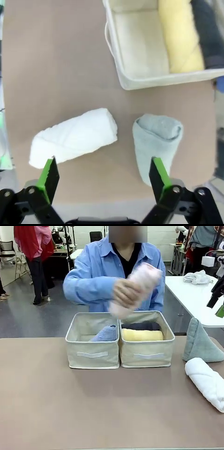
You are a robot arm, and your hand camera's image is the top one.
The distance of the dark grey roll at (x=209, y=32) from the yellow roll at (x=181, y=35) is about 8.0 cm.
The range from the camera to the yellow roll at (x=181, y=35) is 33.4 cm.
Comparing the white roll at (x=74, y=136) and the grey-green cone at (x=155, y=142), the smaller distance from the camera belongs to the grey-green cone.
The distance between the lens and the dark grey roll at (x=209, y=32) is 32.7 cm.
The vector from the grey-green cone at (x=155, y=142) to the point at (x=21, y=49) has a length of 43.3 cm.
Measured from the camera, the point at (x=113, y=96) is 42.0 cm away.
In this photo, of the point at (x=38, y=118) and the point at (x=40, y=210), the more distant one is the point at (x=38, y=118).
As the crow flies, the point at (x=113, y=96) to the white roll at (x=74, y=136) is 14.1 cm.
